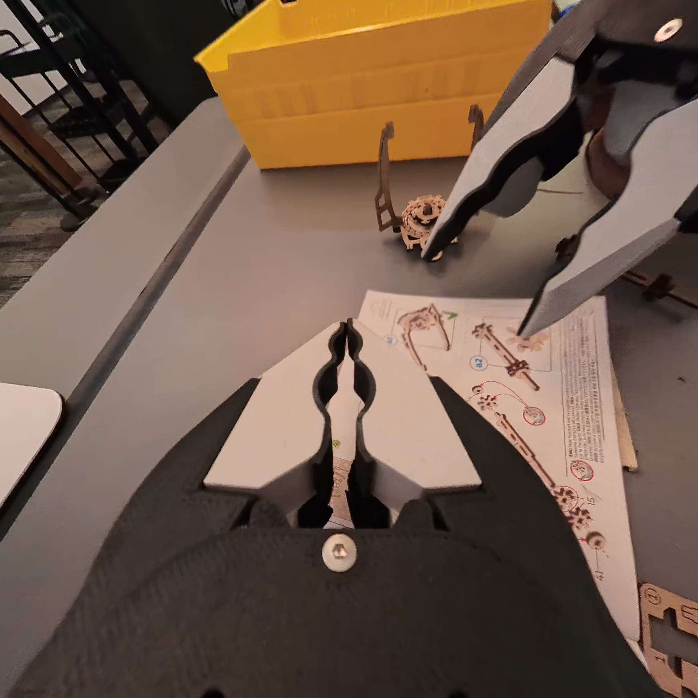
farther target (the grey table @ (234, 271), the open instruction sheet @ (559, 396)): the grey table
estimated depth of the partly built wooden model @ (416, 219): 0.231 meters
measured depth of the yellow bin @ (358, 94): 0.258 meters
camera-to-point (549, 321) distance: 0.134 meters
point (380, 269) depth value: 0.230 meters
